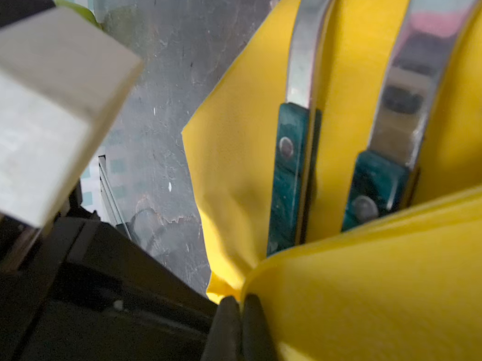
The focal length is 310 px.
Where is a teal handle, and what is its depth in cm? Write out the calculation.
Position in the image: (380, 177)
Opposite edges: (350, 189), (400, 200)
Apparent span = √((400 − 350)² + (200 − 189)²) = 51 px
Real span ≈ 1.1 cm
Distance from the camera = focal length × real span ÷ apparent span = 310 × 1.1 ÷ 51 = 6.7 cm
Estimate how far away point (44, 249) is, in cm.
10.1
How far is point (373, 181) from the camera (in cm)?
7.0
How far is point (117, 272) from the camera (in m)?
0.104
